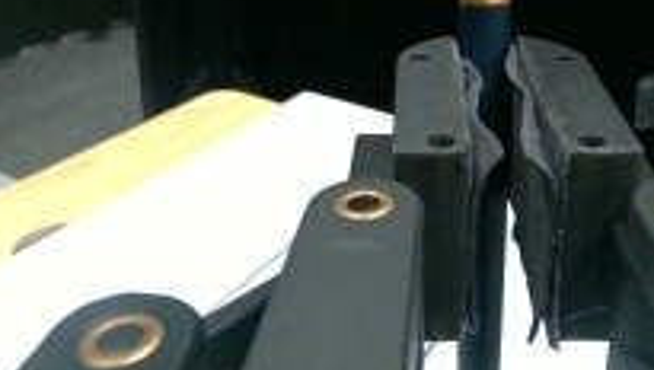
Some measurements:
The distance from the camera to the point at <30, 259> is 42.4 cm.
The depth at the point at <579, 352> is 34.7 cm.
distance from the point at <594, 17> to the point at <579, 352> is roughly 70.2 cm
The distance from the camera to the point at <14, 240> is 46.7 cm.
Of the point at <266, 30> and the point at <594, 17>, the lower depth value goes to the point at <594, 17>.
